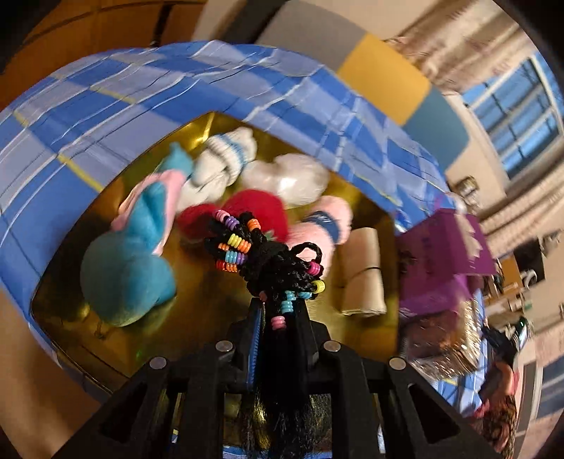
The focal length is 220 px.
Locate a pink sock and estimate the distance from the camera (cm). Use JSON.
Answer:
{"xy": [328, 222], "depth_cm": 20.9}

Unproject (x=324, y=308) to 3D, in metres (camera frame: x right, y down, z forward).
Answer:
(0.049, 0.063, 0.214)

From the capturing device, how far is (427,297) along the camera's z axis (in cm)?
17.6

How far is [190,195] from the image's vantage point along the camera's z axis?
18.3cm

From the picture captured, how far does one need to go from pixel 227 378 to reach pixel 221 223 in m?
0.090

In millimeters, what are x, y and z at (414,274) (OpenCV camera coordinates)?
(145, 30, 195)

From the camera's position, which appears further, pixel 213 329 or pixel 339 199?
pixel 339 199

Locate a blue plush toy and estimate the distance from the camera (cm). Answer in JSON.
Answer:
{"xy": [130, 261], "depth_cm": 9.7}

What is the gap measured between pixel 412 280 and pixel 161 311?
23.8 centimetres

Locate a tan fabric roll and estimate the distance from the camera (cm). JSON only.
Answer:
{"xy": [363, 275], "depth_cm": 21.0}

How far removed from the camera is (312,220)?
0.670 feet

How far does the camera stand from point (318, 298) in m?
0.217

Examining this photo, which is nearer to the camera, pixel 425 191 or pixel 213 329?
pixel 213 329

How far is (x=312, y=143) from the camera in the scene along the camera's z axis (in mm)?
354

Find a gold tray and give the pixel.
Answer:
[87, 219]

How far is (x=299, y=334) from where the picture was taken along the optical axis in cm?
9.0

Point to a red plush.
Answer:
[253,208]

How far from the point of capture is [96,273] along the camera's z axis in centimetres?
9.0

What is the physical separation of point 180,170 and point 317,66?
26.37 inches

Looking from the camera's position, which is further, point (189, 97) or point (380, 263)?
point (189, 97)

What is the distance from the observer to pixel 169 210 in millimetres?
134

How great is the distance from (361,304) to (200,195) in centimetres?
18.4

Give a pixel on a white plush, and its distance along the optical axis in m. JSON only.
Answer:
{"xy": [293, 176], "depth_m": 0.201}
